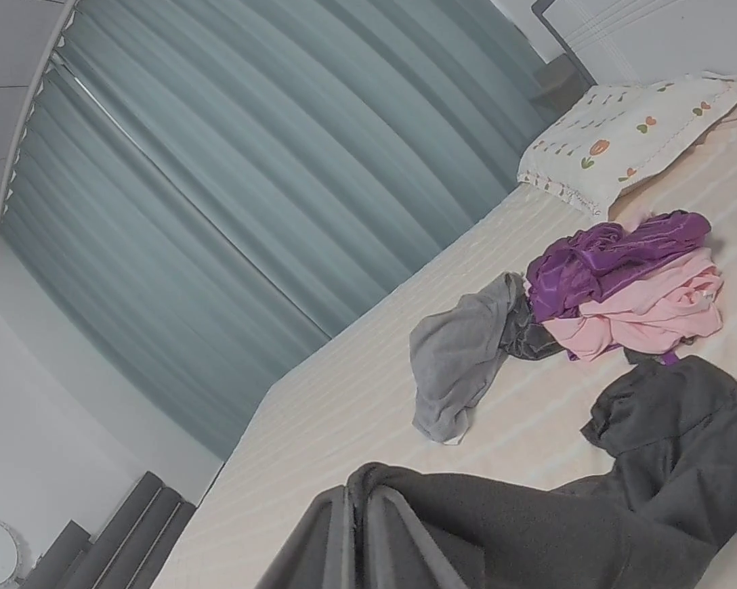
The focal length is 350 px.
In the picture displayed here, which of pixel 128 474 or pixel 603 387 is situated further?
pixel 128 474

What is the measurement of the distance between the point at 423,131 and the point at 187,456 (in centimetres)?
278.2

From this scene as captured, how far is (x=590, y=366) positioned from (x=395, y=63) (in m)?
1.455

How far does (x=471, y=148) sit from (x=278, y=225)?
989mm

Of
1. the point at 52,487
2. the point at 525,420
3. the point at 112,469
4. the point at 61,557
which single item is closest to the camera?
the point at 525,420

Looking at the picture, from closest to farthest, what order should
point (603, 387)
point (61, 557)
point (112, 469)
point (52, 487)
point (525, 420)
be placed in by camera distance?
point (603, 387), point (525, 420), point (61, 557), point (52, 487), point (112, 469)

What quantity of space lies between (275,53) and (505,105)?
3.448 feet

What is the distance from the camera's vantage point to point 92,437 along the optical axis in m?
2.091

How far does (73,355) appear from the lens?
2.137 m

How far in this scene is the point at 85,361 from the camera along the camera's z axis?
218.8cm

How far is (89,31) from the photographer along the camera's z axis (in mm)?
1386

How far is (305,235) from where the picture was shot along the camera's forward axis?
68.41 inches

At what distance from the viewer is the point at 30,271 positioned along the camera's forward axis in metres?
2.144

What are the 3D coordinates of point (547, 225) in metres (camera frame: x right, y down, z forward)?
(0.438, -0.170, 0.805)

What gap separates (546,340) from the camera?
501 mm

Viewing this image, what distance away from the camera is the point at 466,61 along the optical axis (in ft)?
4.347

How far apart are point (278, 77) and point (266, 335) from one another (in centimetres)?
137.9

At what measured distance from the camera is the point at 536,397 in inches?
17.67

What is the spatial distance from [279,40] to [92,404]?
103.76 inches

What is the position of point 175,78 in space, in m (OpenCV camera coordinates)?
(-0.967, -1.112, 1.479)

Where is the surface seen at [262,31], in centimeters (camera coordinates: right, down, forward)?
(-47.1, -121.8, 135.9)

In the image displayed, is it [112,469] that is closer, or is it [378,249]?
[378,249]
